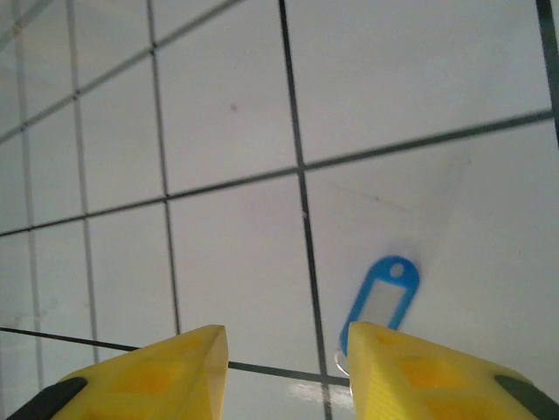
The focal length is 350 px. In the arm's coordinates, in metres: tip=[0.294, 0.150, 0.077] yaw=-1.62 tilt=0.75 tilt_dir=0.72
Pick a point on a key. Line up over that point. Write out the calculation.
Key: at (381, 301)
Spot straight below the gripper: (371, 297)
Offset right in the picture ≈ 0.004 m
Offset up in the picture ≈ -0.002 m
Picture right, in the arm's axes = (cos(yaw), sin(yaw)) = (cos(-1.62), sin(-1.62)) = (-0.049, -0.999)
Picture up, in the arm's axes = (-sin(yaw), cos(yaw)) = (0.999, -0.049)
Move = offset right * picture right + offset up * picture up = 0.004 * (-0.049, -0.999) + (-0.002) * (0.999, -0.049) = (-0.002, -0.004) m
New position = tip + move = (0.294, 0.150) + (-0.002, -0.004) = (0.292, 0.146) m
Length of the move = sqrt((-0.002)^2 + (-0.004)^2) = 0.004 m
Already lined up (within 0.02 m)? 0.004 < 0.02, so yes
